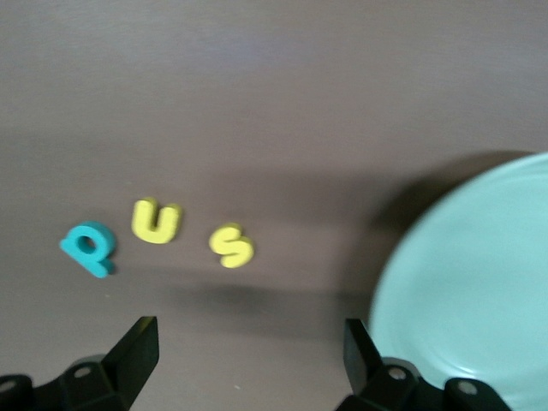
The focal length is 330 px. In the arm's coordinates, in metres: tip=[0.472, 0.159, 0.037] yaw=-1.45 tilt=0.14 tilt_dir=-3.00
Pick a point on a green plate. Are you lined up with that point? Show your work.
Green plate: pixel (471, 292)
Going straight down, the gripper lands at: (257, 284)
Error right in the image ≈ 0.132 m
Error up in the image ≈ -0.005 m
Image right, in the arm's axes = (cos(yaw), sin(yaw)) = (cos(-1.45), sin(-1.45)) = (0.121, -0.993)
Image up, in the arm's axes = (-sin(yaw), cos(yaw)) = (0.993, 0.121)
Move = error right × image right + error up × image up = 0.132 × (0.121, -0.993) + (-0.005) × (0.993, 0.121) = (0.011, -0.132) m
Goal = tip + move = (0.472, 0.159) + (0.011, -0.132) = (0.483, 0.027) m
Distance to move = √(0.011² + (-0.132)²) = 0.132 m
Lined up (within 0.02 m)? 0.132 ≥ 0.02, so no
